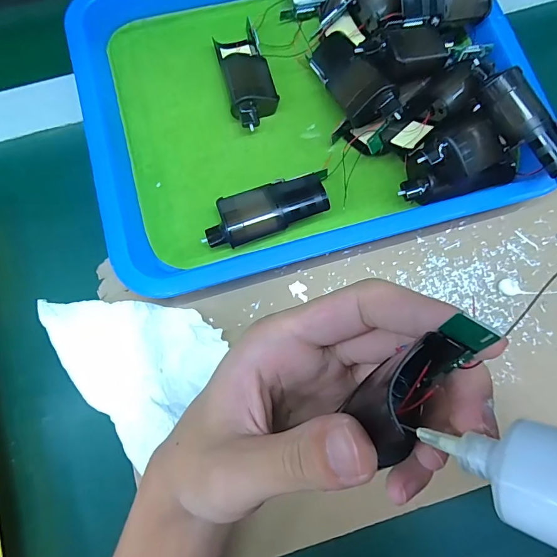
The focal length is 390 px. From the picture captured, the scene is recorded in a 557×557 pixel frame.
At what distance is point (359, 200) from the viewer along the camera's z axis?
0.30m

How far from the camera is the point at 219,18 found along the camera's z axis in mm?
331

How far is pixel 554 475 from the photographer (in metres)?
0.08

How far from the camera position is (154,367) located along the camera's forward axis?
10.36 inches

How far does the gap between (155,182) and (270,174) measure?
8.8 centimetres

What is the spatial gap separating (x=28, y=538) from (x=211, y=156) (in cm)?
29.2

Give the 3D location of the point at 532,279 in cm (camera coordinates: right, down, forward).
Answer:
(18.4, 0.1, 28.4)

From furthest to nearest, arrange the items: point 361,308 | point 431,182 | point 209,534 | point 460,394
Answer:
point 431,182 > point 209,534 > point 361,308 > point 460,394

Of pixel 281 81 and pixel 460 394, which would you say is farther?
pixel 281 81

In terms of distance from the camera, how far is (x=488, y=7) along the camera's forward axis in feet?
0.97

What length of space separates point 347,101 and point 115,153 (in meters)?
0.17

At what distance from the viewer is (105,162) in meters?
0.28

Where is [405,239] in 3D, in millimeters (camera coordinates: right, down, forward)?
(96, -29, 296)

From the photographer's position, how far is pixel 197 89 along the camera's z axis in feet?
1.04

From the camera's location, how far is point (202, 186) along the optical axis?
30.1 cm

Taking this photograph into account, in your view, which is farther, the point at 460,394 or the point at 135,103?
the point at 135,103

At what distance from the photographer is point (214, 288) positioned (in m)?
0.29

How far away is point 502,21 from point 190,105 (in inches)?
9.94

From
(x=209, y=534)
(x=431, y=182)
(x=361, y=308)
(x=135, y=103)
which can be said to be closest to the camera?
(x=361, y=308)

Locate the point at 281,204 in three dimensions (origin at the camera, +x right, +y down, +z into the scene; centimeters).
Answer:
(0.2, -5.2, 27.3)

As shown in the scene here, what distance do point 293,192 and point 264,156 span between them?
0.171ft

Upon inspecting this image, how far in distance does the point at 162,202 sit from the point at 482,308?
0.25m
